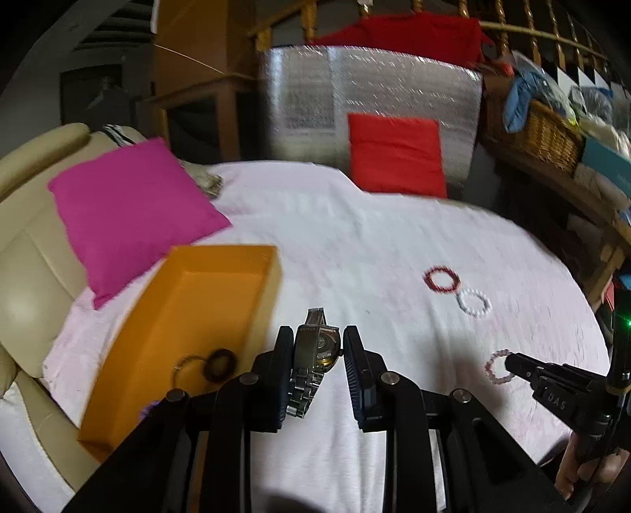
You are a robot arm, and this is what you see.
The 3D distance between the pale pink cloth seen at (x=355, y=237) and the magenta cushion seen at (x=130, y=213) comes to 49.6 cm.
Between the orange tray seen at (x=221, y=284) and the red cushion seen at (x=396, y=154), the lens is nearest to the orange tray.
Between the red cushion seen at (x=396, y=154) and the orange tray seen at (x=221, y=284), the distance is 80.9 cm.
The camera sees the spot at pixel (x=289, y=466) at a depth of 19.0 cm.
